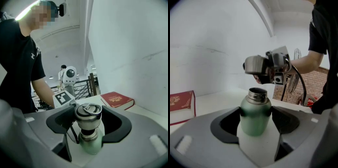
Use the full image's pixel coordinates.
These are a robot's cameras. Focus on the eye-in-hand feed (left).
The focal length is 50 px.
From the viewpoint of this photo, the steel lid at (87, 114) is 0.086 metres away.
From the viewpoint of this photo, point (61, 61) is 4.158 metres away.
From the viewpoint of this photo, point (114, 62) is 0.397 metres away.
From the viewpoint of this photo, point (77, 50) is 3.435 metres away.
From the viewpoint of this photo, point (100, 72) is 0.838 metres away.
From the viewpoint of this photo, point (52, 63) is 3.966 metres away.
